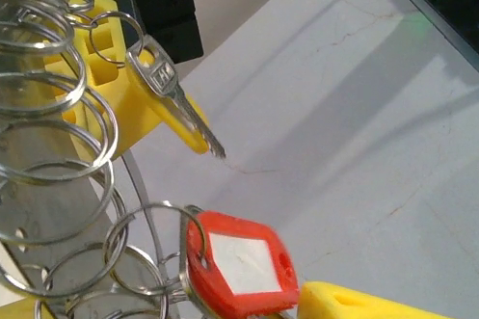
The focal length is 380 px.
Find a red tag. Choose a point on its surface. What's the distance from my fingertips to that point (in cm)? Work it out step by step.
Where the fingertips would meet: pixel (192, 302), depth ~ 9.4 cm
Red tag: pixel (247, 278), depth ~ 8.1 cm
Ahead = object depth - fingertip depth = 8.1 - 9.4 = -1.3 cm
Right of the fingertips ~ 1.1 cm
Down from the fingertips ~ -1.0 cm
Distance = sqrt(ahead**2 + right**2 + down**2) = sqrt((-1.3)**2 + 1.1**2 + (-1.0)**2) = 2.0 cm
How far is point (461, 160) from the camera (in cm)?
32.3
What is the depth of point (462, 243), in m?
0.299
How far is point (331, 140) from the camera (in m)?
0.430
